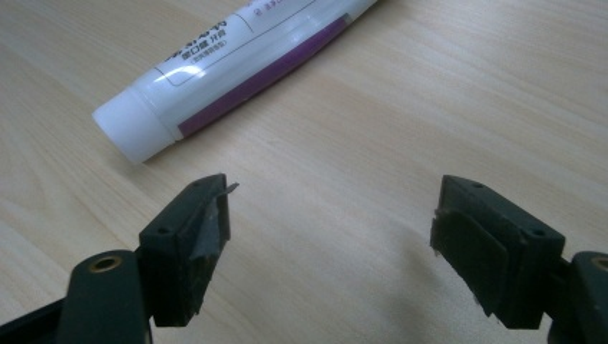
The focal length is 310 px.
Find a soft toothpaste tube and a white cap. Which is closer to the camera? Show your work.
Soft toothpaste tube: pixel (273, 33), depth ≈ 14.4 cm
White cap: pixel (129, 123), depth ≈ 12.3 cm
Comparison: 12.3 < 14.4
Closer: white cap
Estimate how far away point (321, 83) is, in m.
0.158
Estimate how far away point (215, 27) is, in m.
0.138
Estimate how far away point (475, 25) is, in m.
0.171
